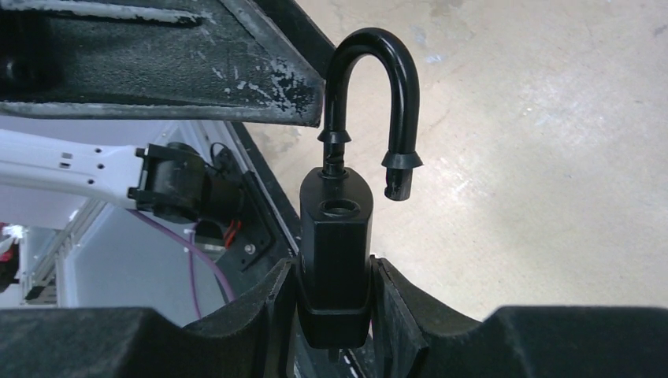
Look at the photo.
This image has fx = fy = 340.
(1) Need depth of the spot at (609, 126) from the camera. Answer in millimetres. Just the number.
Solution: 280
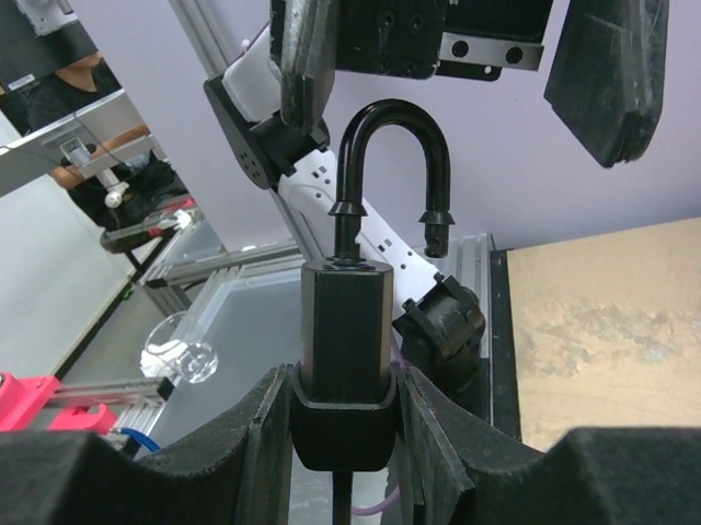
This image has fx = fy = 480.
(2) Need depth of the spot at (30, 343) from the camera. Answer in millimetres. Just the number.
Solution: 2300
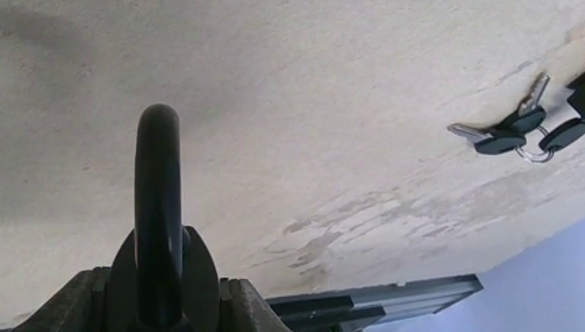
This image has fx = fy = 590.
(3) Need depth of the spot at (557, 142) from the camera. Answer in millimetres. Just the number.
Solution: 323
